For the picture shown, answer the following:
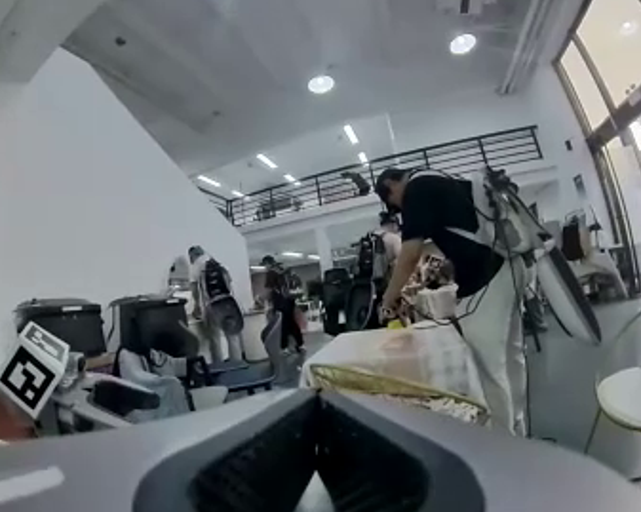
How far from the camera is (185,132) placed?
6.88 m

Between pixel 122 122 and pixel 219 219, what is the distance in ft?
6.90

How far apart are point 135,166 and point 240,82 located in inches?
161.51

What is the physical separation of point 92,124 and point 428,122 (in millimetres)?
6378

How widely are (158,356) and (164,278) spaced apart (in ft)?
6.08

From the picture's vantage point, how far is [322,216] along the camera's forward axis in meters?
6.34

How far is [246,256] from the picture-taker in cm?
516.7

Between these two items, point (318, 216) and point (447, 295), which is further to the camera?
point (318, 216)

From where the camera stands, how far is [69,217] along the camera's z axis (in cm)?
196.7

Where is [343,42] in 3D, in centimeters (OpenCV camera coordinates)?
(45.4, -427.1, 491.9)

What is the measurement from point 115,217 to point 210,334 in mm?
1687

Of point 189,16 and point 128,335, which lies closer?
point 128,335

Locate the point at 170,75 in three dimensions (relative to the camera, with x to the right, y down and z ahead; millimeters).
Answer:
(-3268, -3900, 5153)

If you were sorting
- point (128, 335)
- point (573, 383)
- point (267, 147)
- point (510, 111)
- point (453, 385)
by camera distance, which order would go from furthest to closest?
point (267, 147), point (510, 111), point (128, 335), point (573, 383), point (453, 385)

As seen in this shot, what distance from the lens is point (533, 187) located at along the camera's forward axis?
518.0 centimetres

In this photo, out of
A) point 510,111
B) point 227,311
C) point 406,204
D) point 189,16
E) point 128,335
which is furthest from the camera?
point 510,111

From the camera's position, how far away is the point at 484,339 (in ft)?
3.32

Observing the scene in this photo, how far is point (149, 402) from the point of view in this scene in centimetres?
35.8

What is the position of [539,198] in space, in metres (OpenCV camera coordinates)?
(4.890, -1.253, 5.411)

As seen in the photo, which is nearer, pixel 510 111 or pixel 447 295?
pixel 447 295

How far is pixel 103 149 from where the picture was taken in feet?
7.94

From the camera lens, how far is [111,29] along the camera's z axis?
3621 mm

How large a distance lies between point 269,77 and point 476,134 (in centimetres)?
479.5
